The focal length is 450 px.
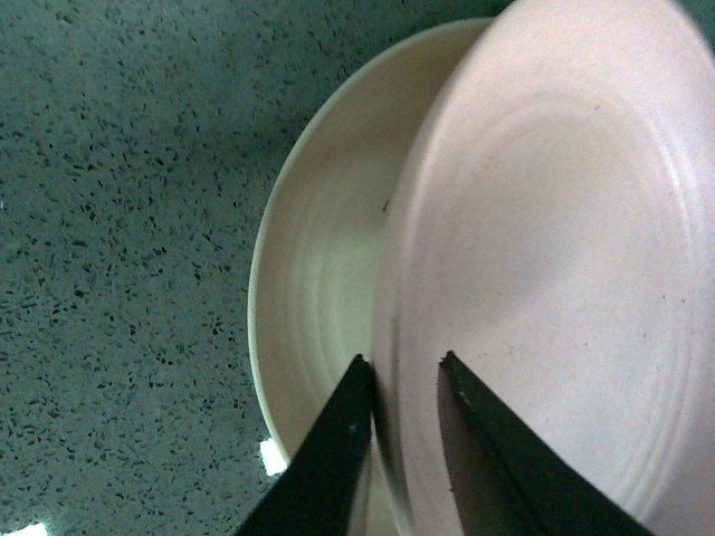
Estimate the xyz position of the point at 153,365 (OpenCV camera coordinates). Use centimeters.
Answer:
(-7.2, 3.2, 15.8)

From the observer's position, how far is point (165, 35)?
0.154 m

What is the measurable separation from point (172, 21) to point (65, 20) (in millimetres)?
33

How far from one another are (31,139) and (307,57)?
3.91 inches

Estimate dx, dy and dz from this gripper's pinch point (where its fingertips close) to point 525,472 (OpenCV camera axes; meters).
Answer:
(0.017, 0.009, -0.034)

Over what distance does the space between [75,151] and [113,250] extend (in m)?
0.034

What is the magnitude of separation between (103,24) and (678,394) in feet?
0.824

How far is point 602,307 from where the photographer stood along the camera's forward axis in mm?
157

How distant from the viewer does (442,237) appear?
0.400 feet

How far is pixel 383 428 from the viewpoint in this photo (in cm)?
8.3

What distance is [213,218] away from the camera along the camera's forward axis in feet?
0.533

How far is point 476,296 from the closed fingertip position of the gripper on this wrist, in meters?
0.041

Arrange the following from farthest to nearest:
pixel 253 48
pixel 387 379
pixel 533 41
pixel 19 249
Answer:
1. pixel 253 48
2. pixel 19 249
3. pixel 533 41
4. pixel 387 379

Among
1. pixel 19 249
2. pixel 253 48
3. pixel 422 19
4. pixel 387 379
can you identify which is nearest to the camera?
pixel 387 379

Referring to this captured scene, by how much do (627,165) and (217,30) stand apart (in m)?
0.157

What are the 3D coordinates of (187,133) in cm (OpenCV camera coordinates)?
(-6.0, -5.0, 15.8)

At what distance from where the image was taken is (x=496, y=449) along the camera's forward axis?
0.073m

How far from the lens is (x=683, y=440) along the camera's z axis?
172 mm

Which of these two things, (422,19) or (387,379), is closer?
(387,379)

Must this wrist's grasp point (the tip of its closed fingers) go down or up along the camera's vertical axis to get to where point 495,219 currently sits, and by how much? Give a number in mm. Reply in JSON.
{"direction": "up", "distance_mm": 38}

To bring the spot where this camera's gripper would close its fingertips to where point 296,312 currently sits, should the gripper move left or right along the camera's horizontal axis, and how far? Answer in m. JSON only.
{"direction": "left", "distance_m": 0.031}

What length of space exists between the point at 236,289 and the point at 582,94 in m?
0.136

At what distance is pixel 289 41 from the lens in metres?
0.170

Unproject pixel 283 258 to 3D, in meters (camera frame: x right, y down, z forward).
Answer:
(-0.025, -0.005, 0.151)

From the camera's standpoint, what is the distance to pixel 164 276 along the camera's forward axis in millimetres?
158

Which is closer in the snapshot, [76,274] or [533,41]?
[533,41]

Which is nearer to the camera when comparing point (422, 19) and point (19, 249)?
point (19, 249)
